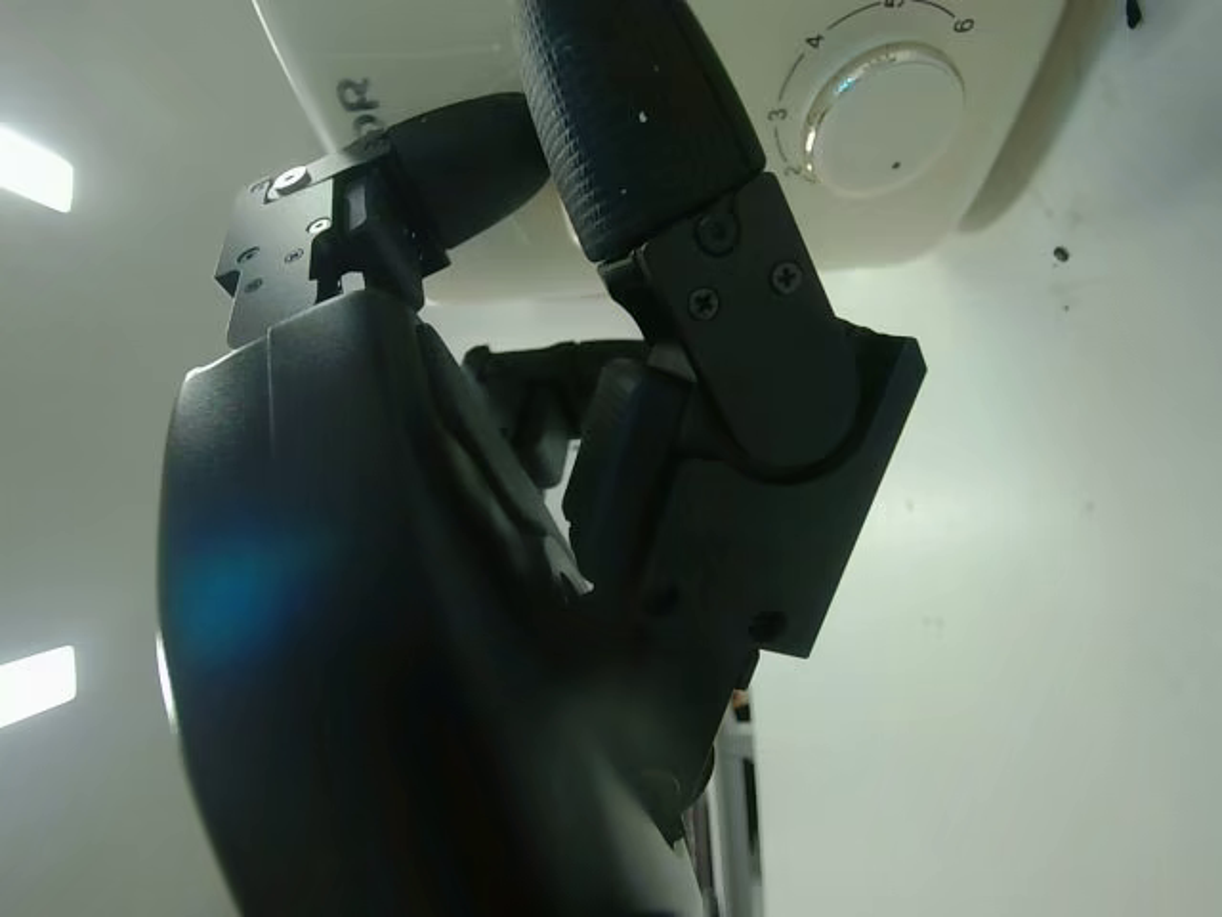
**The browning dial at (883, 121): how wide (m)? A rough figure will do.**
0.03m

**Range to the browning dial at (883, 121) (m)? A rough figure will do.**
0.11m

